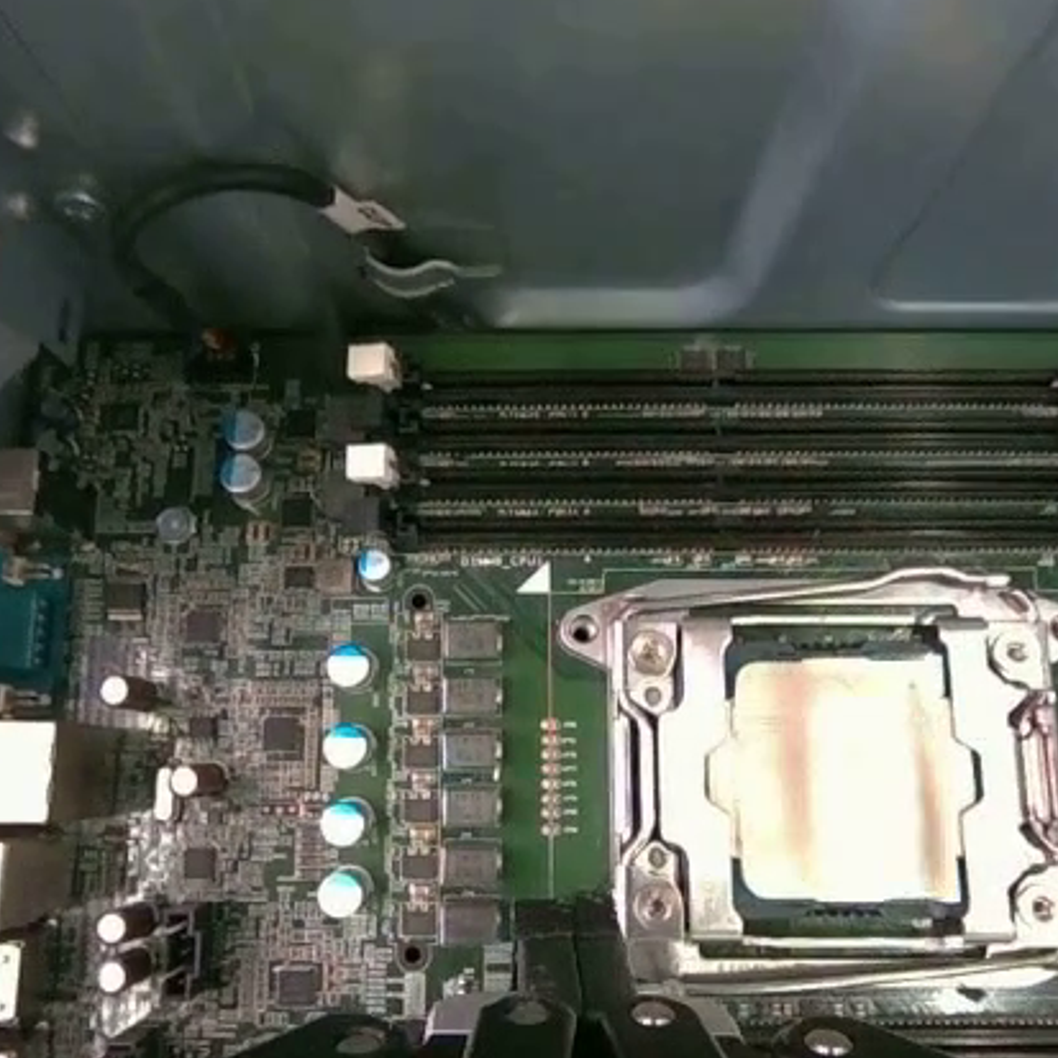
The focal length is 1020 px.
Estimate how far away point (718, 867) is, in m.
0.183
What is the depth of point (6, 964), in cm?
17.3
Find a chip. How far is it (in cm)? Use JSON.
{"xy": [295, 982], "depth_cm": 18.6}
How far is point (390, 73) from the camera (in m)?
0.140
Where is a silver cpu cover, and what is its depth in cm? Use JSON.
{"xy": [841, 813], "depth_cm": 18.3}
